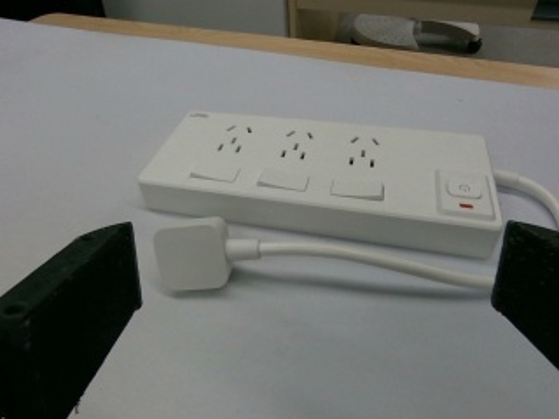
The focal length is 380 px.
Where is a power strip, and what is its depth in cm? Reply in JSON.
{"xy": [322, 178], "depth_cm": 22.7}
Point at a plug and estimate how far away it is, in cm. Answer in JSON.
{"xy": [189, 254], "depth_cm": 19.0}
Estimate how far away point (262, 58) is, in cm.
40.8
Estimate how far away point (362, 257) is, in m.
0.19
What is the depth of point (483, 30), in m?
1.91
